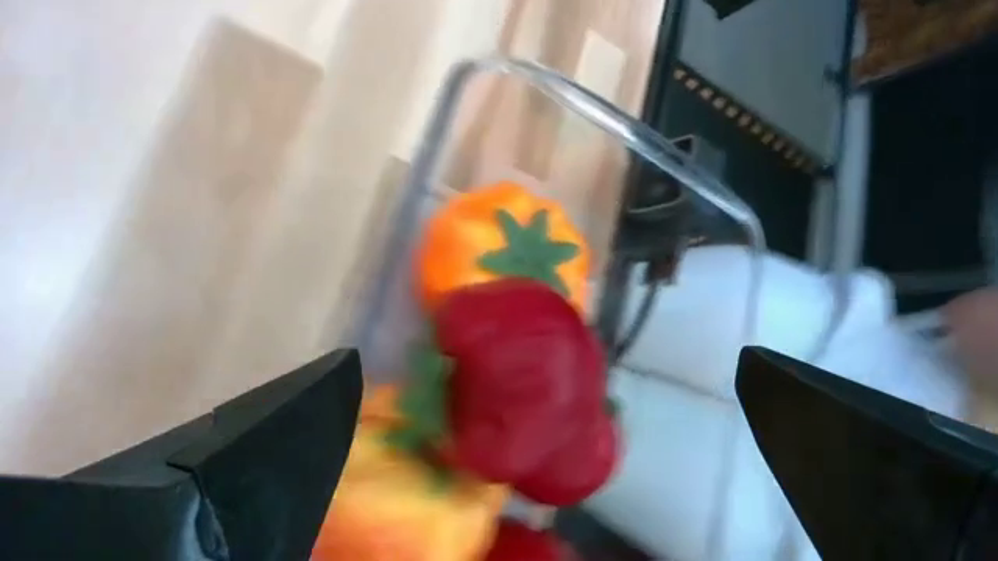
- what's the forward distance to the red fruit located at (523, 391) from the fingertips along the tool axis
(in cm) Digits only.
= 4.1
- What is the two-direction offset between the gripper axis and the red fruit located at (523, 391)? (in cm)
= 0.4 to the left; 3.0 down
